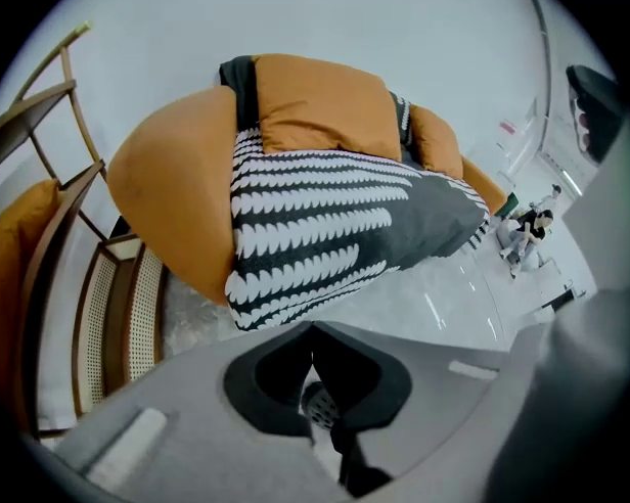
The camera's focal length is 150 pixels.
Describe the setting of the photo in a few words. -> An indoor room with pale walls
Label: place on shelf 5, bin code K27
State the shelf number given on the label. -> The label gives shelf 5.
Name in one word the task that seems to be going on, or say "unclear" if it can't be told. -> Unclear
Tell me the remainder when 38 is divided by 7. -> The remainder is 3
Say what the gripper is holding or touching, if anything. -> The gripper doesn't appear to be holding anything.
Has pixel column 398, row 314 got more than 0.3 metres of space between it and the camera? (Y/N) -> Y
